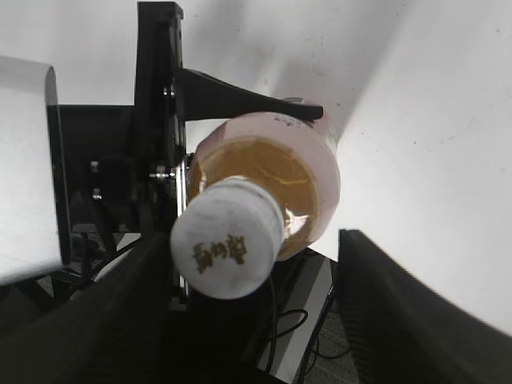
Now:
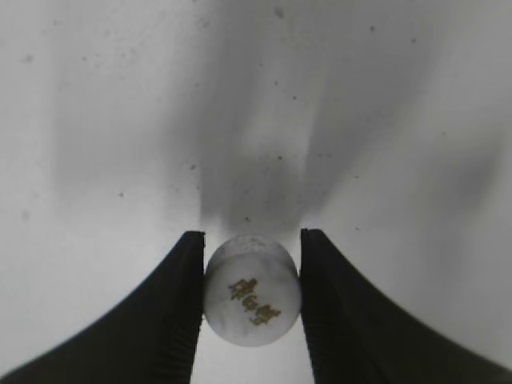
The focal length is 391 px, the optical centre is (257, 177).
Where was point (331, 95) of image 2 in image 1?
out of view
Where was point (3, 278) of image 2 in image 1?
[459, 210]
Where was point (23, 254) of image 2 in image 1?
[477, 202]
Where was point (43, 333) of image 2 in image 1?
[456, 242]
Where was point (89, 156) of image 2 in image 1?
out of view
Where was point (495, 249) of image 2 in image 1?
out of view
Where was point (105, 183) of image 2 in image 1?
out of view
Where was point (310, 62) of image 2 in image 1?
out of view
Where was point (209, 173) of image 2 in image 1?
out of view
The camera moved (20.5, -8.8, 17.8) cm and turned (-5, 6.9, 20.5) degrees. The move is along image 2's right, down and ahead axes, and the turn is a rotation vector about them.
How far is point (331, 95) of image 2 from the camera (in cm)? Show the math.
Same point in image 1: out of view, so can't triangulate
Depth: about 11.9 cm
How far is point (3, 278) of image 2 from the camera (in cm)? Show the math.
Same point in image 1: (459, 210)
Lens distortion: small
Without the rotation = (459, 210) rotated by (5, -6.9, -20.5) degrees = (397, 114)
Shift in x = 397 - 3 = 394 px
Pixels from centre = 397 - 257 = 140 px
Depth = (focal length * move right - pixels from centre * move ahead) / shift = (391 * 20.5 - 140 * 17.8) / 394 = (8015.5 - 2492) / 394 = 5523.5 / 394 = 14.0 cm
